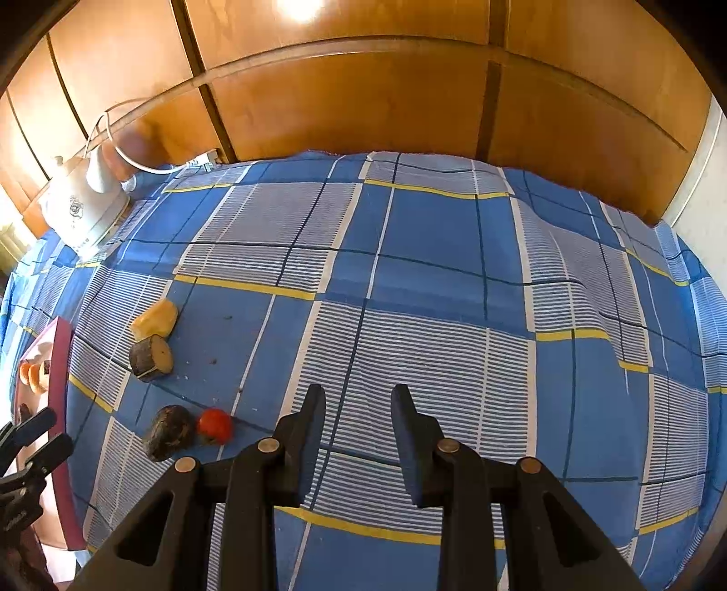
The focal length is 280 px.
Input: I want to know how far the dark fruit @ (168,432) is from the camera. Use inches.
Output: About 5.5 inches.
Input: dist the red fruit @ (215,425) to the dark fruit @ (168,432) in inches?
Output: Somewhere around 1.3 inches.
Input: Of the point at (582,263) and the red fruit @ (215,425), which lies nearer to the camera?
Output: Going with the red fruit @ (215,425).
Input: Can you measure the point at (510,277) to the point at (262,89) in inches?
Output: Approximately 15.0 inches.
